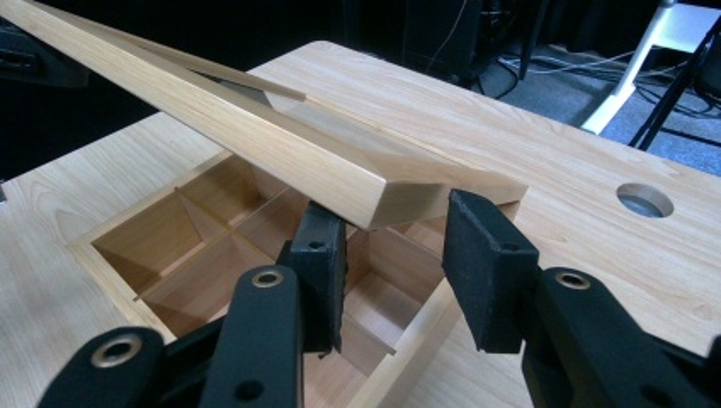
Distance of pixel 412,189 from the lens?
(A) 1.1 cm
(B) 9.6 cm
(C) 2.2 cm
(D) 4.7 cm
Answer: (B)
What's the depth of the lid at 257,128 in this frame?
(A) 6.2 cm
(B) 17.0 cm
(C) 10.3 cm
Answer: (C)
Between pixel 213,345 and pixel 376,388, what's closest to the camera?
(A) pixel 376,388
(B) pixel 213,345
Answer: (B)
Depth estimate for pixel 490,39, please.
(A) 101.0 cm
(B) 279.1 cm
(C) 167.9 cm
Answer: (C)
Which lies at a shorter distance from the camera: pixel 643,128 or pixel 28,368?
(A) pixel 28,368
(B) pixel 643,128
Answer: (A)
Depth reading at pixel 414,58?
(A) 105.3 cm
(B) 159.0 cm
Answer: (B)
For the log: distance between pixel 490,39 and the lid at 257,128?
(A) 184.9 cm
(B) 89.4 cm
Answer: (A)
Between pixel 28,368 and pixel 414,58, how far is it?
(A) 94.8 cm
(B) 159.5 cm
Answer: (B)
